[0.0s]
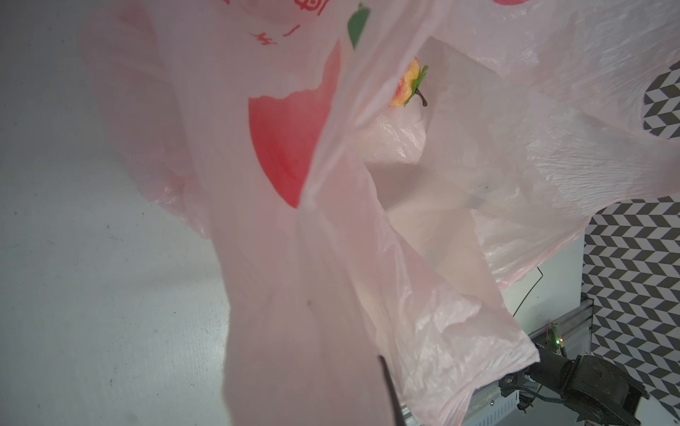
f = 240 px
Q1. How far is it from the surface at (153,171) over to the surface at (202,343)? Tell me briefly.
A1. Looks like 15 cm.

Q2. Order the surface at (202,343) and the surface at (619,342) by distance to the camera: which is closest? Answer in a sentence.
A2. The closer one is the surface at (202,343).

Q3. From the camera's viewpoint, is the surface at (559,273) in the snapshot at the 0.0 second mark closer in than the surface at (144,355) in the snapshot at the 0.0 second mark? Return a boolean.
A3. false

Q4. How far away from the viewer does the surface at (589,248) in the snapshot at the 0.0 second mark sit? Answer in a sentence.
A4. It's about 60 cm away.

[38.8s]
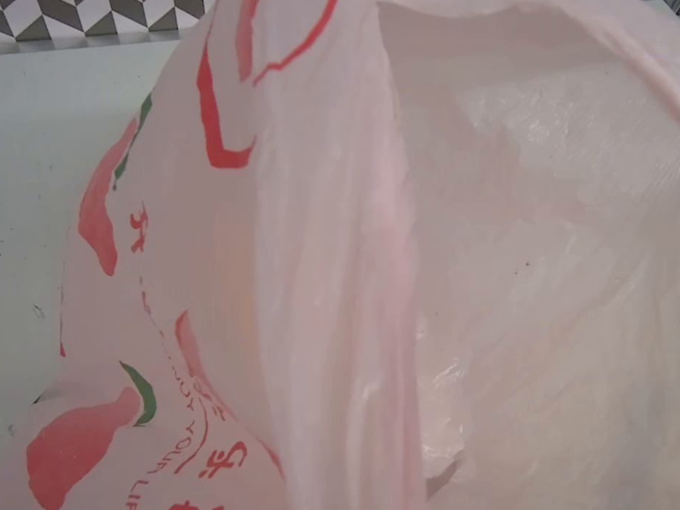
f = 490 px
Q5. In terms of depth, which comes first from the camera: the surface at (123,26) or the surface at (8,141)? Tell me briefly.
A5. Looks like the surface at (8,141).

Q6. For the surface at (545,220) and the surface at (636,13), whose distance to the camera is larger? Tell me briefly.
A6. The surface at (545,220), by depth.

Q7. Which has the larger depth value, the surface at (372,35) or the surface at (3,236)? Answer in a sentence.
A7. The surface at (3,236) is farther.

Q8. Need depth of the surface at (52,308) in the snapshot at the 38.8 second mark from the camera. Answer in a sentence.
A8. It's roughly 29 cm from the lens.

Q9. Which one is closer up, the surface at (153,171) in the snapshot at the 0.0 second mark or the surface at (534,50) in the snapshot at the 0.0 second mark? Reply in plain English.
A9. The surface at (534,50) in the snapshot at the 0.0 second mark, it seems.

